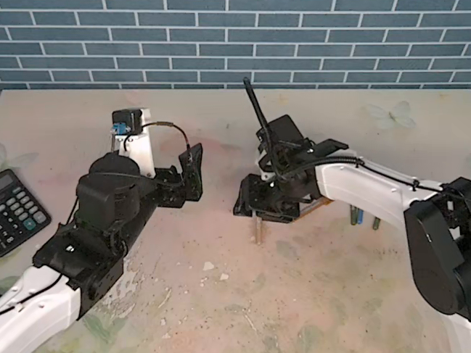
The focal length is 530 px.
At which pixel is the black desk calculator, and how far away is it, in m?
(6, 217), 1.004 m
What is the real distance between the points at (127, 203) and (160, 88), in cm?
68.6
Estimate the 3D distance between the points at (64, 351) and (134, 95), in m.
0.584
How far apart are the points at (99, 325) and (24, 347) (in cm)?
40.3
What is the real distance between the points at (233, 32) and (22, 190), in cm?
53.4
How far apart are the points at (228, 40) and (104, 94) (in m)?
0.319
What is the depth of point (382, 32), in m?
1.145
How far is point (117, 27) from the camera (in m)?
1.130
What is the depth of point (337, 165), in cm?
71.7
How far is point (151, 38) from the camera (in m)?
1.153
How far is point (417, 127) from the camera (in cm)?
119.0
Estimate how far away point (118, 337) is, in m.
0.881
